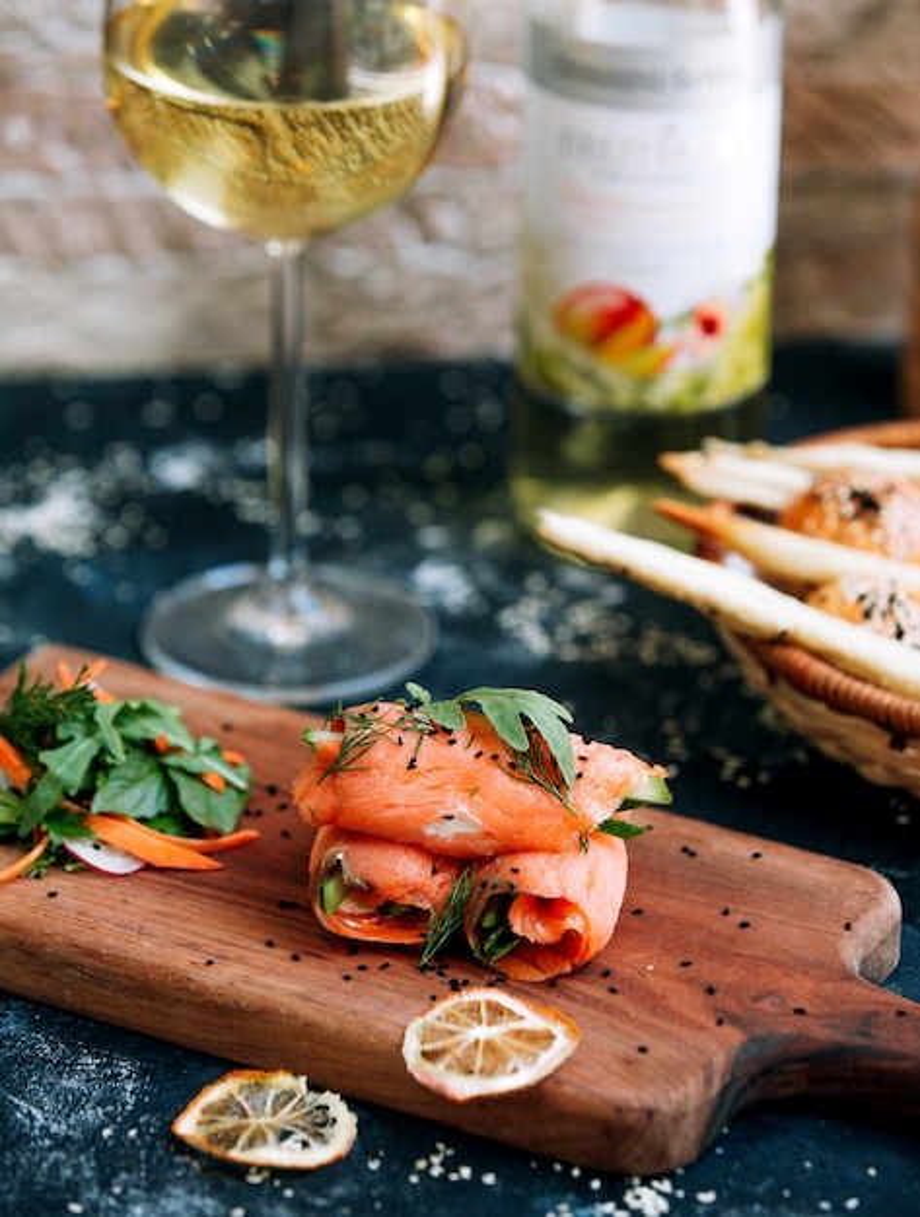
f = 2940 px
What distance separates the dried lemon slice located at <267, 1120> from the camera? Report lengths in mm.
664 mm
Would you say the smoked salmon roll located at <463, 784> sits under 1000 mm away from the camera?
Yes
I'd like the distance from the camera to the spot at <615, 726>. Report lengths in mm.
846 mm
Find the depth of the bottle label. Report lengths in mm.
892 mm
